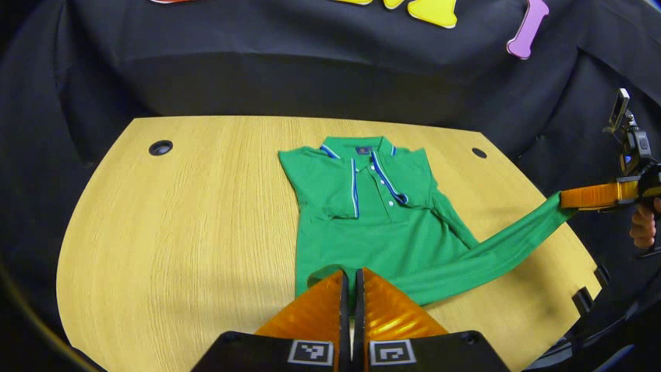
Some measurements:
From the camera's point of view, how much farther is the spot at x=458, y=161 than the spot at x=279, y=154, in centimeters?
about 10.8 centimetres
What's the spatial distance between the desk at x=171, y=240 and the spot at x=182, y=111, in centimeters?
about 38.5 centimetres
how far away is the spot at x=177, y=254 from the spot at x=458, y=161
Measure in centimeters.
about 61.2 centimetres
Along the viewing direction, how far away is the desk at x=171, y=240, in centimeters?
about 27.9 centimetres
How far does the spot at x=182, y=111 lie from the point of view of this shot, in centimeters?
about 50.0 centimetres
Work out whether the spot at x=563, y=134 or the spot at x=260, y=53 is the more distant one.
the spot at x=563, y=134
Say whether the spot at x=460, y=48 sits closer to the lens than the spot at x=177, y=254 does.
no
